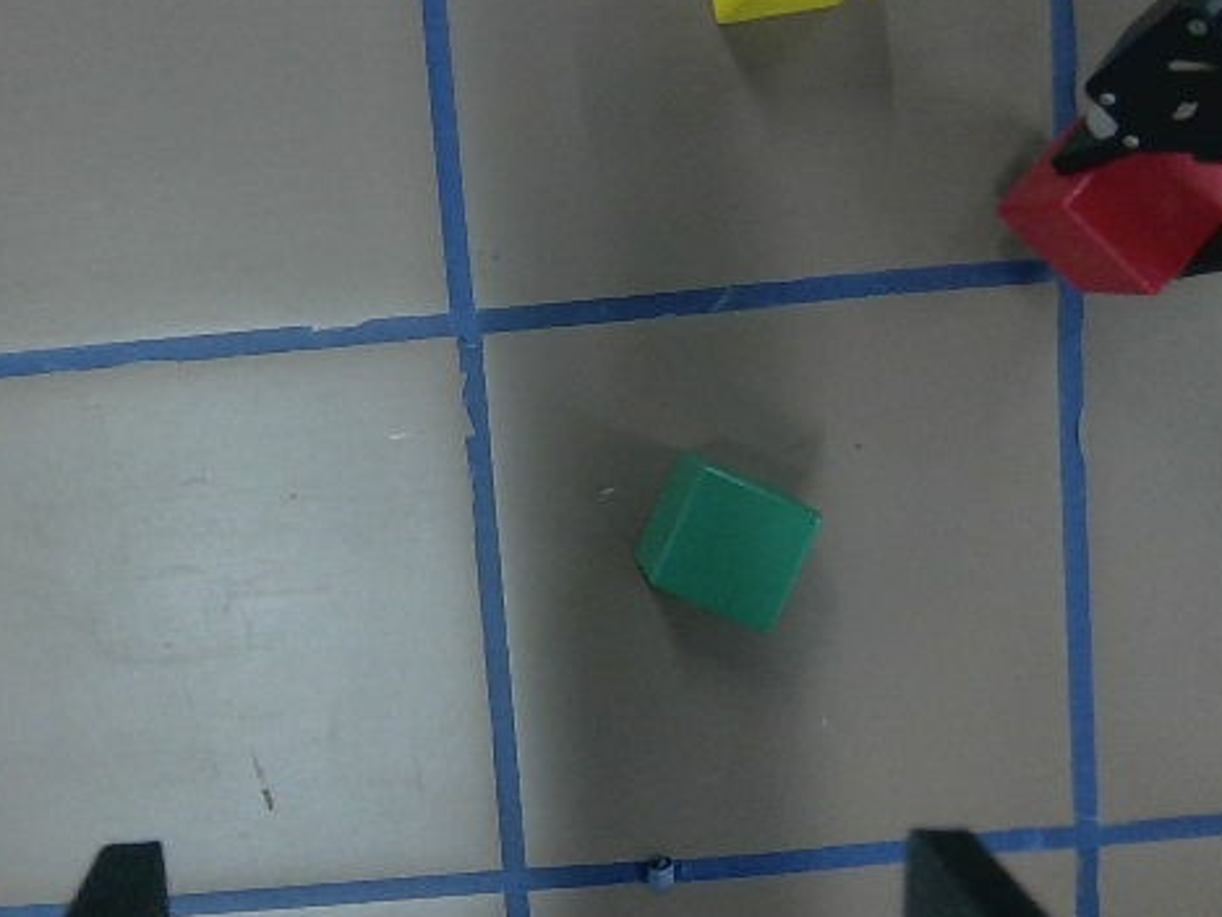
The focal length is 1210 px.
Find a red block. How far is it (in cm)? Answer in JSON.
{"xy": [1124, 225], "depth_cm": 42.9}
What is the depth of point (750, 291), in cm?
48.7
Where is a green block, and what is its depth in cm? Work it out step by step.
Position in the image: (724, 547)
Edge pixels: (656, 513), (797, 575)
Apparent size = √((797 - 656)² + (575 - 513)²) = 154 px
True size ≈ 5.7 cm
Distance = focal length × true size / apparent size = 1210 × 5.7 / 154 = 44.8 cm
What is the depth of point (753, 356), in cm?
49.0
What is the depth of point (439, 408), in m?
0.496
